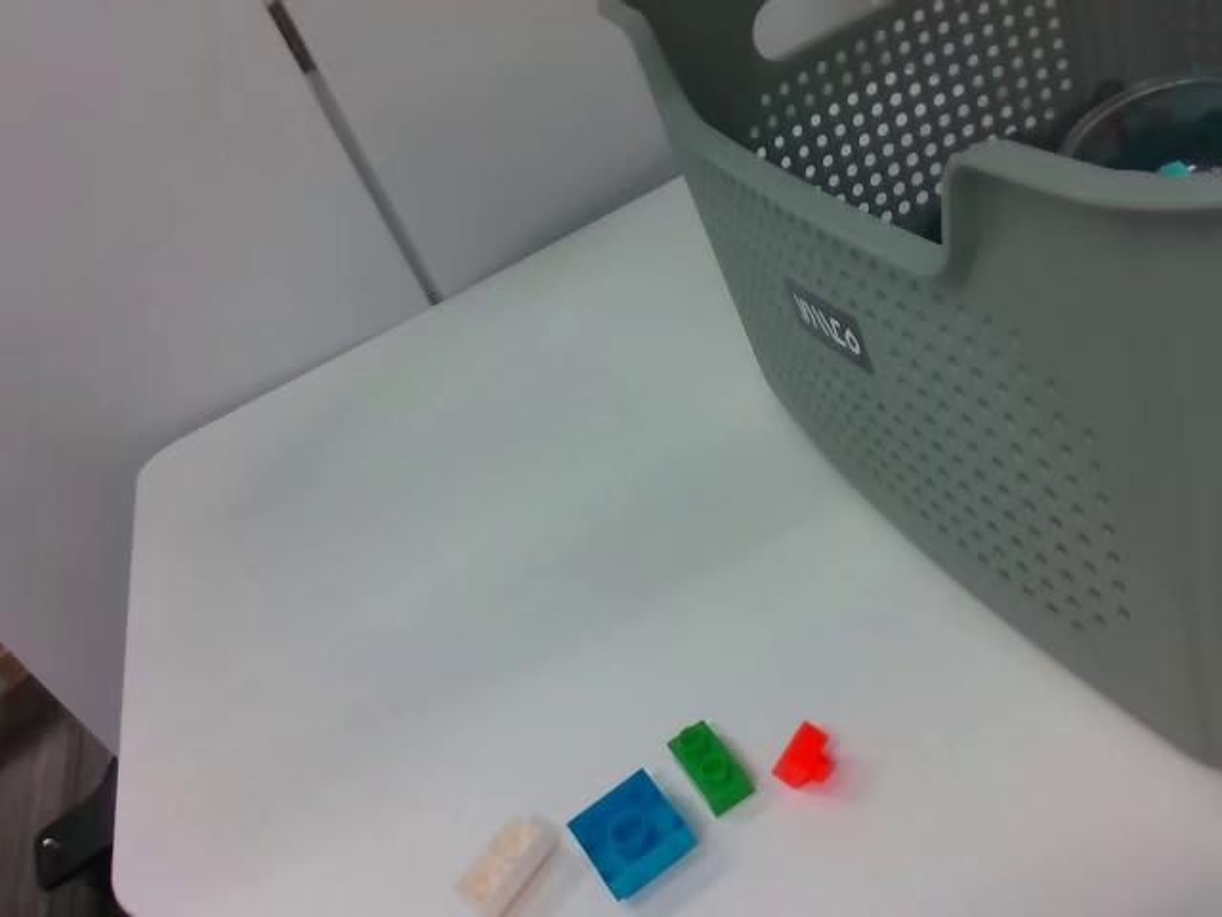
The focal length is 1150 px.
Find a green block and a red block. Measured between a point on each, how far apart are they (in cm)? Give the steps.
Green block: pixel (711, 767), depth ≈ 38.4 cm
Red block: pixel (804, 757), depth ≈ 36.9 cm
Offset across the image ≈ 2.9 cm
Depth offset = 38.4 - 36.9 = 1.5 cm
Distance = √(offset across the image² + depth offset²) = √(2.9² + 1.5²) = 3.3 cm
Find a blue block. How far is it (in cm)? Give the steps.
Pixel: (632, 831)
Edges: (592, 864), (674, 805)
Size in pixels = √((674 - 592)² + (864 - 805)²) = 101 px
True size ≈ 3.2 cm
Depth = focal length · true size / size in pixels = 1150 · 3.2 / 101 = 36.4 cm
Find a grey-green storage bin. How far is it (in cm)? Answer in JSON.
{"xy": [953, 381], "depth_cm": 31.7}
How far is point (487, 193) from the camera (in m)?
0.763
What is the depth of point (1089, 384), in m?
0.258
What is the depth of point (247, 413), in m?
0.773
